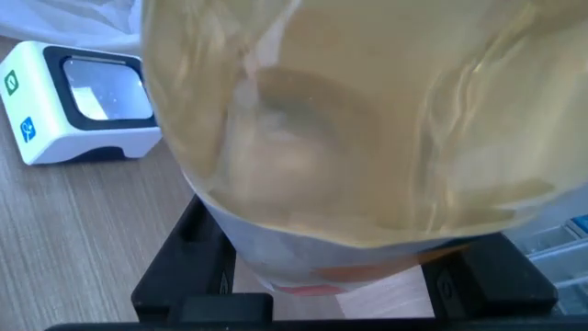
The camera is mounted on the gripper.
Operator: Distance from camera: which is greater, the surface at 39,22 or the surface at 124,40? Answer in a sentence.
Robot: Of the surface at 39,22 and the surface at 124,40, the more remote from the camera is the surface at 124,40.
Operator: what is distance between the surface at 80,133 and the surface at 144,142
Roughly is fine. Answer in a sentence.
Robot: As the crow flies, the surface at 80,133 to the surface at 144,142 is 0.07 meters.
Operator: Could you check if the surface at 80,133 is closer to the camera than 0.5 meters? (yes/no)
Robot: Yes
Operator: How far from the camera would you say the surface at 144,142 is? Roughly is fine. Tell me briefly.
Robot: The surface at 144,142 is at a depth of 0.32 meters.
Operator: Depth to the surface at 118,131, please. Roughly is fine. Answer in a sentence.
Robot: The z-distance from the camera to the surface at 118,131 is 0.27 meters.
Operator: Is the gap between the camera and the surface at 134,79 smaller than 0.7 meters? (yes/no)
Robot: Yes
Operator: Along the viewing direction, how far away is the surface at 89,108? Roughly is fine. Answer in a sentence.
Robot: The estimated depth of the surface at 89,108 from the camera is 0.26 meters.
